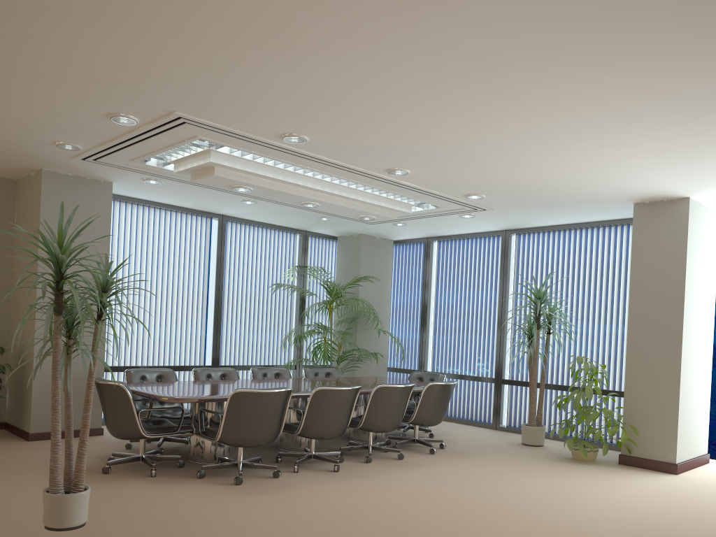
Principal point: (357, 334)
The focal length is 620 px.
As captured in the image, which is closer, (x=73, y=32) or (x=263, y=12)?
(x=263, y=12)

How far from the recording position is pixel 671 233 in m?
6.86

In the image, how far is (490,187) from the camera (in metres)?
6.72

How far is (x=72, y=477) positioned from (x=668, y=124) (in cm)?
473

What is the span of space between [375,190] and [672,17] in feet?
14.4

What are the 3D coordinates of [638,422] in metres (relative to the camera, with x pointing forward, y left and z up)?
(7.06, -3.21, -1.01)

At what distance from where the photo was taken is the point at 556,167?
230 inches

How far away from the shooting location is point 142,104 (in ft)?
15.3

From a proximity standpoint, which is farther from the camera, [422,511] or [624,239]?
[624,239]

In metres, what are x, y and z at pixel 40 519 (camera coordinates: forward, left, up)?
(4.25, 2.19, -1.28)

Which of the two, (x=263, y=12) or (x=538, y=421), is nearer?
(x=263, y=12)

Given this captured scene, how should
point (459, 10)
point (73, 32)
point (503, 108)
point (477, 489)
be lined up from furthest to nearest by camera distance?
point (477, 489), point (503, 108), point (73, 32), point (459, 10)

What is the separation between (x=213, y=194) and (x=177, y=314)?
201cm

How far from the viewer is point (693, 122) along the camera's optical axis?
177 inches

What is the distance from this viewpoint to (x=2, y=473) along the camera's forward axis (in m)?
5.42

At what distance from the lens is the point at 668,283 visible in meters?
6.87

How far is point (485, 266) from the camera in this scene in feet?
31.9

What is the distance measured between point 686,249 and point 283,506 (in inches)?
202

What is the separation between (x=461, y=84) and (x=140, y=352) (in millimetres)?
6114

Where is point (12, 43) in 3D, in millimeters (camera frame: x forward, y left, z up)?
(3722, 2083, 1757)

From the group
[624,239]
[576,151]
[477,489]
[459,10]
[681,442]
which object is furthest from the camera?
[624,239]

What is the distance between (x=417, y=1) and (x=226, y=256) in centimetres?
678

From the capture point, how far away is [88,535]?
3992 mm
